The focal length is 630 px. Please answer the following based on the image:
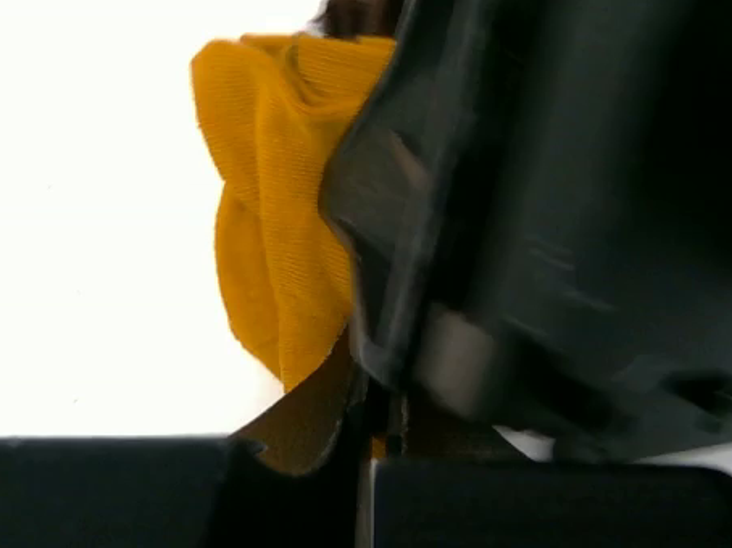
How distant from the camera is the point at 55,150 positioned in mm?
166

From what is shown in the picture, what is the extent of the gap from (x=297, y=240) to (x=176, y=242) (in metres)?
0.050

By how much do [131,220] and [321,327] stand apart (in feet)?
0.210

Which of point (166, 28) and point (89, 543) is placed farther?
point (166, 28)

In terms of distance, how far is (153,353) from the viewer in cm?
17.1

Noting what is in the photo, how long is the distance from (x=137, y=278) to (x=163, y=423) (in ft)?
0.127

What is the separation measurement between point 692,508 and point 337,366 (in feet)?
0.266

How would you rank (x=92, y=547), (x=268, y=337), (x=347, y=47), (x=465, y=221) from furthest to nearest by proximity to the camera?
(x=268, y=337), (x=347, y=47), (x=465, y=221), (x=92, y=547)

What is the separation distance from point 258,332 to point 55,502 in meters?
0.125

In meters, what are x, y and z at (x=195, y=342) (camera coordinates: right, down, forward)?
(-0.045, 0.018, 0.172)

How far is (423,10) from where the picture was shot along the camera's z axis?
9.0 centimetres

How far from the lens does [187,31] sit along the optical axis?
0.168m

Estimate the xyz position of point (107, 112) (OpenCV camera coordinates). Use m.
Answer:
(-0.066, -0.042, 0.167)

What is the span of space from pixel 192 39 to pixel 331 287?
0.082 m

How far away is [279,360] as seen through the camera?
0.516ft

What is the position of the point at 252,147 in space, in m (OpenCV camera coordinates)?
(-0.025, -0.028, 0.141)

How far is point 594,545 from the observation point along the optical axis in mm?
30

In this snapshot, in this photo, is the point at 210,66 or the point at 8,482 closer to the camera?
the point at 8,482

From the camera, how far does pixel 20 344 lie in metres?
0.167

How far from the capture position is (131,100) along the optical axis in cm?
16.7

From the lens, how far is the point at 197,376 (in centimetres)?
17.2

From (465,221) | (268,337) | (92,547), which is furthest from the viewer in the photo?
(268,337)

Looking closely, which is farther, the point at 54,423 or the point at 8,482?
the point at 54,423
